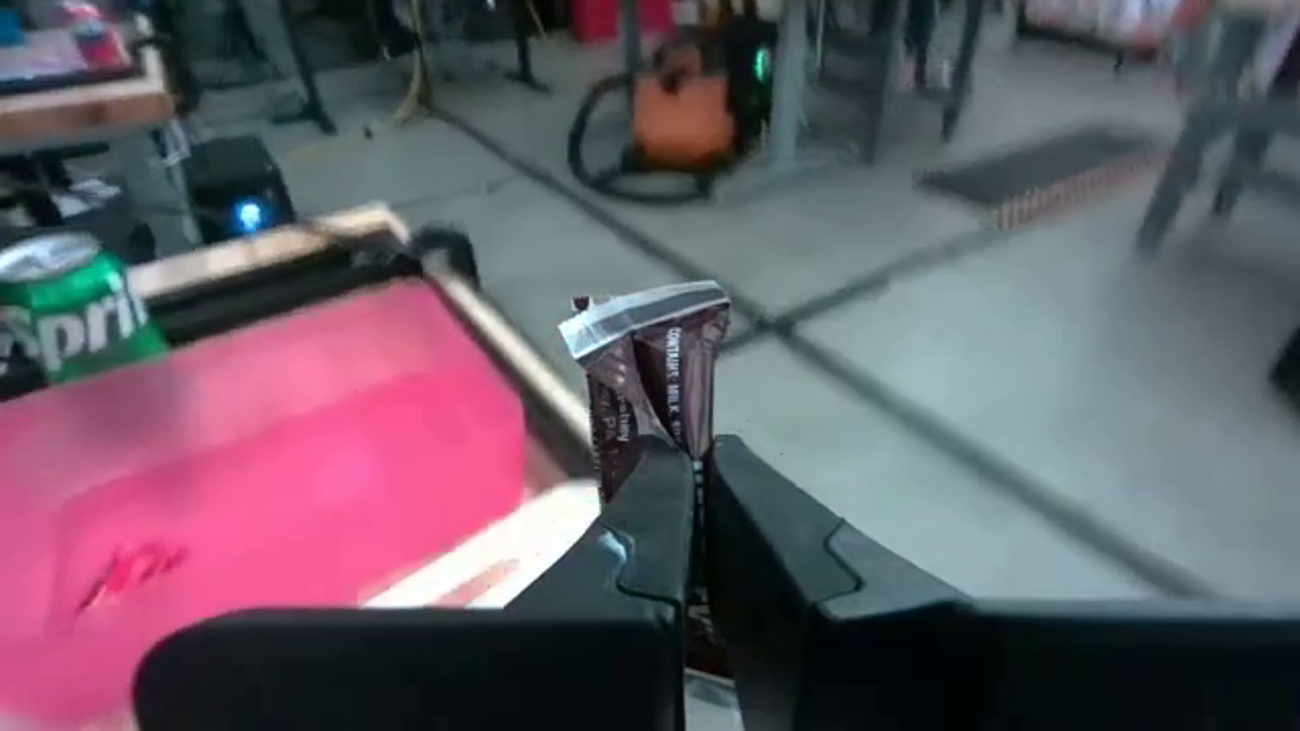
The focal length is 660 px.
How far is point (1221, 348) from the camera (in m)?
1.859
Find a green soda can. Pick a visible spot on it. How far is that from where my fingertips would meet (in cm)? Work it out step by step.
Where the fingertips would meet: at (709, 473), depth ~ 10.9 cm
Green soda can: at (74, 317), depth ~ 37.8 cm
Ahead = object depth - fingertip depth = 37.8 - 10.9 = 26.9 cm
Right of the fingertips ~ -34.1 cm
Down from the fingertips ~ -4.3 cm
Total distance = sqrt(ahead**2 + right**2 + down**2) = sqrt(26.9**2 + (-34.1)**2 + (-4.3)**2) = 43.6 cm
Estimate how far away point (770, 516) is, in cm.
7.6
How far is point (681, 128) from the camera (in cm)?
276.9
